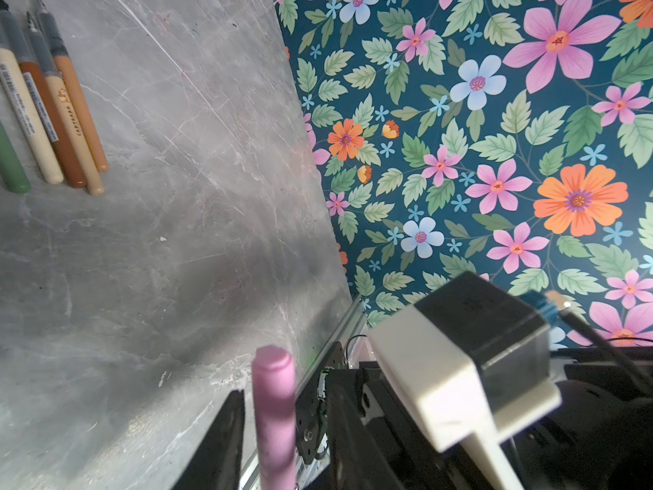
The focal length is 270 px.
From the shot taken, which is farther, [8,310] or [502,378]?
[8,310]

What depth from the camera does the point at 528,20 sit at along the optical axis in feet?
1.770

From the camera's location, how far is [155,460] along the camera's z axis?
19.3 centimetres

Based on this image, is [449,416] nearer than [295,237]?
Yes

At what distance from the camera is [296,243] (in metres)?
0.474

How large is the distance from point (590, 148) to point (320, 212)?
0.480m

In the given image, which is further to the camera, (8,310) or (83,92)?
(83,92)

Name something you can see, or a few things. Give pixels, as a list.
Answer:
- cap (273, 403)

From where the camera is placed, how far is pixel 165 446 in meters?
0.202

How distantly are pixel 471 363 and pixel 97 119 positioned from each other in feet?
0.950

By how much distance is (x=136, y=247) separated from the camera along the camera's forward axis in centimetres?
21.1

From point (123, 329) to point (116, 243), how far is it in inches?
2.49

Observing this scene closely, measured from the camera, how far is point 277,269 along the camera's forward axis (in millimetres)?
403

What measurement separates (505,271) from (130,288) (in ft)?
2.202

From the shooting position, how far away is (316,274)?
1.706 feet

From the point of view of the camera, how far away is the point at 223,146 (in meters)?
0.345

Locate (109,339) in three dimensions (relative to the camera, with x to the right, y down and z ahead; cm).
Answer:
(-15.9, 6.5, 18.0)

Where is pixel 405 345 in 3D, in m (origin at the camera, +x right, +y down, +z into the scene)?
(0.025, 0.031, 0.094)
